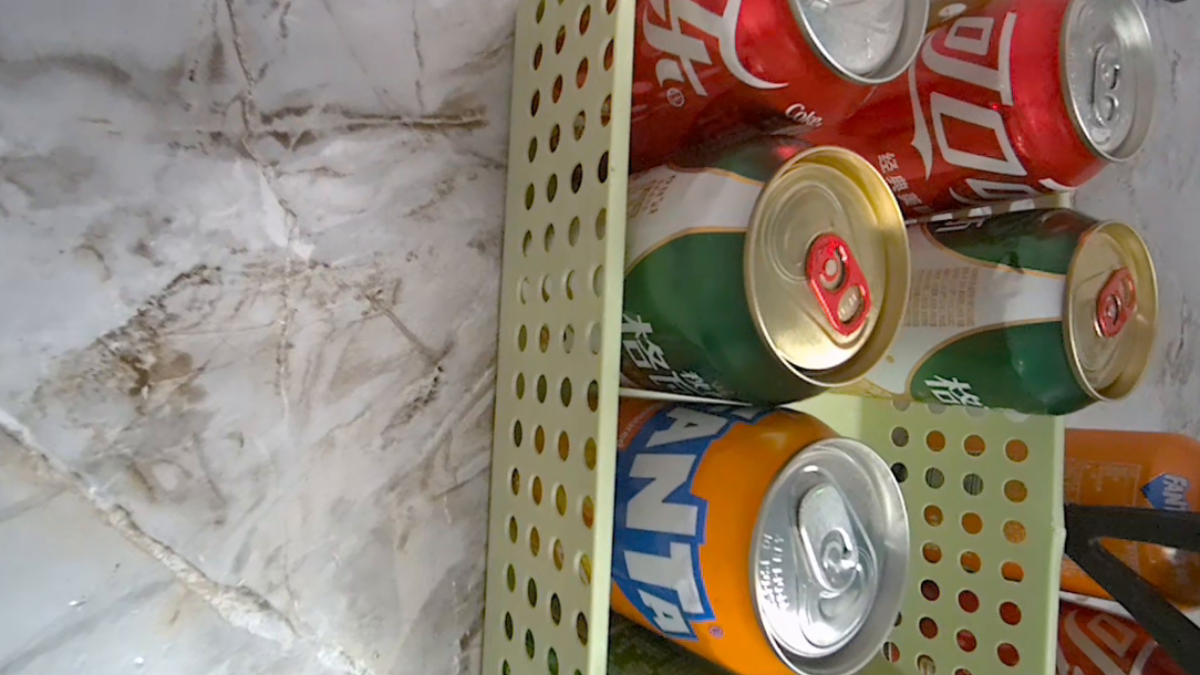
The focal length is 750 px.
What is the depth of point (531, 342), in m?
0.24
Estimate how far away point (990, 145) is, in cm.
23.8
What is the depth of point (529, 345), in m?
0.24
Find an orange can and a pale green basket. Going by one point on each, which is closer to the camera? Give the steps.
Orange can: pixel (757, 508), depth ≈ 17.0 cm
Pale green basket: pixel (964, 665), depth ≈ 30.2 cm
Depths: 17.0 < 30.2
Answer: orange can
